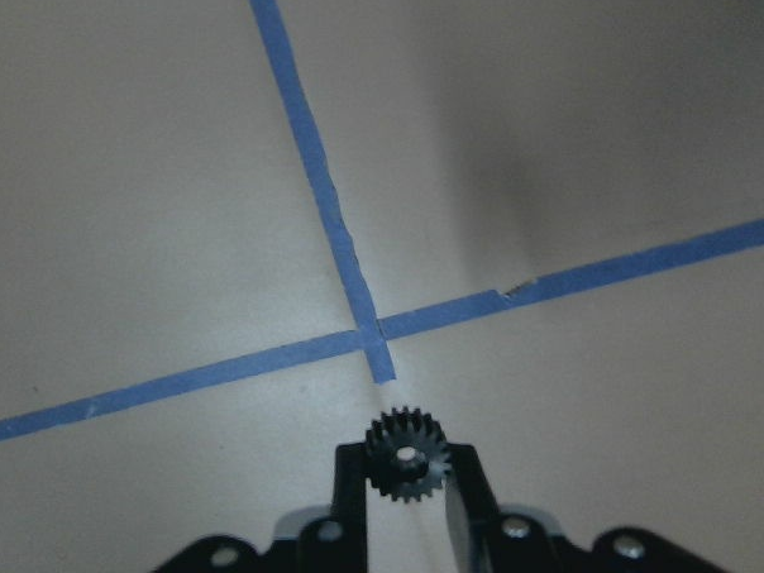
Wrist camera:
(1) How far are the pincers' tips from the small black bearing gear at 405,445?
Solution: approx. 0.7 in
